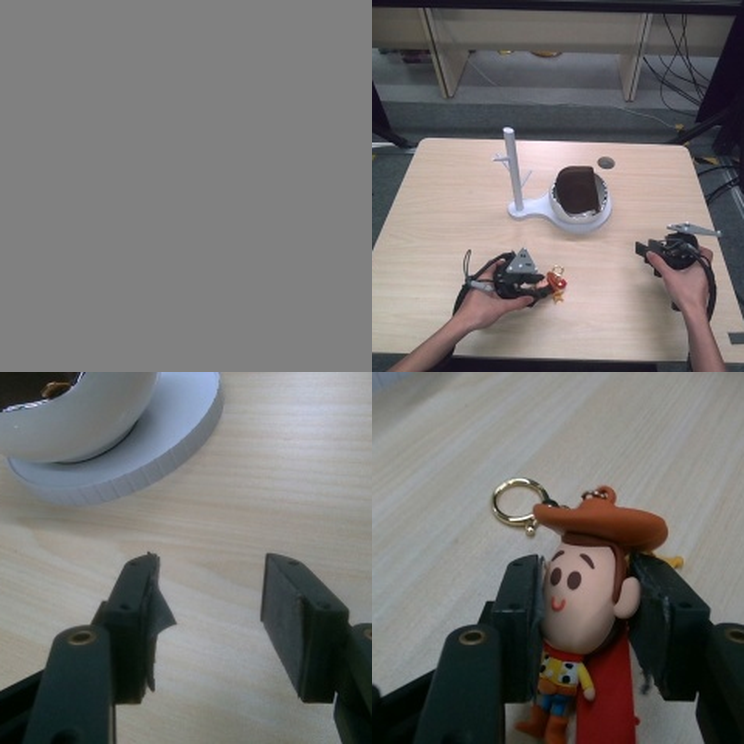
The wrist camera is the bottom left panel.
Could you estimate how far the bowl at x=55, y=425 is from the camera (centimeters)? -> Roughly 16.8 centimeters
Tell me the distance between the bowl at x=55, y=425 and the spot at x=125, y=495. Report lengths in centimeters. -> Roughly 5.9 centimeters
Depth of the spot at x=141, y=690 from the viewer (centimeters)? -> Roughly 7.7 centimeters
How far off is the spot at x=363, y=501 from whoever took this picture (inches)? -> Roughly 6.6 inches
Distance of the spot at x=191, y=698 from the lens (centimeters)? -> Roughly 13.8 centimeters
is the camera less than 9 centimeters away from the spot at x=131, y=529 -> Nope
